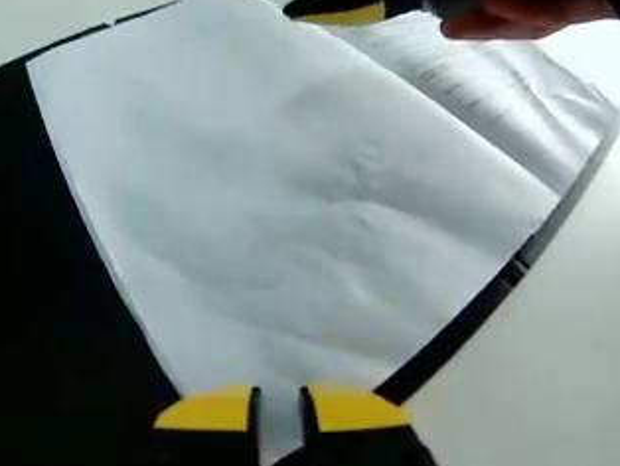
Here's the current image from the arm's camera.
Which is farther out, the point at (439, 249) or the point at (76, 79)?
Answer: point at (76, 79)
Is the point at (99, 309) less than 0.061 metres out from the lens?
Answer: No.
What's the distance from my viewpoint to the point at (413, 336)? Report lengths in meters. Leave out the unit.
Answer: 0.144
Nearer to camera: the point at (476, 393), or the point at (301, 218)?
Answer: point at (476, 393)
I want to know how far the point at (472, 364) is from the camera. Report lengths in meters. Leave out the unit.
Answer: 0.142
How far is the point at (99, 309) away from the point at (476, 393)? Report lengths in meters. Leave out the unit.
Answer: 0.140
